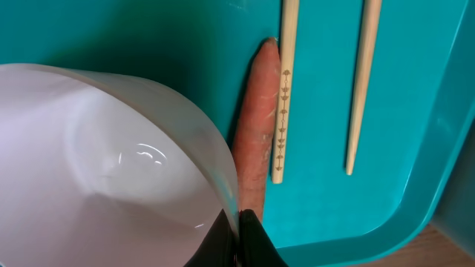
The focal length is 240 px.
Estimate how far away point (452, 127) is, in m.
0.152
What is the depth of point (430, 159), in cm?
16.6
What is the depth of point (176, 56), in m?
0.122
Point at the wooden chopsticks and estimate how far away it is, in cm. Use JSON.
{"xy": [283, 96], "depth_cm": 13.1}
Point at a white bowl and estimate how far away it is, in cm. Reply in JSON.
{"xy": [111, 163], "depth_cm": 13.2}
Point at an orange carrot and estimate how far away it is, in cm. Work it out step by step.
Position in the image: (254, 141)
Endpoints: (237, 126), (273, 131)
Size in pixels = √((273 - 237)² + (131 - 126)²) = 36 px
Actual size ≈ 1.9 cm
Depth = focal length · actual size / size in pixels = 240 · 1.9 / 36 = 12.7 cm
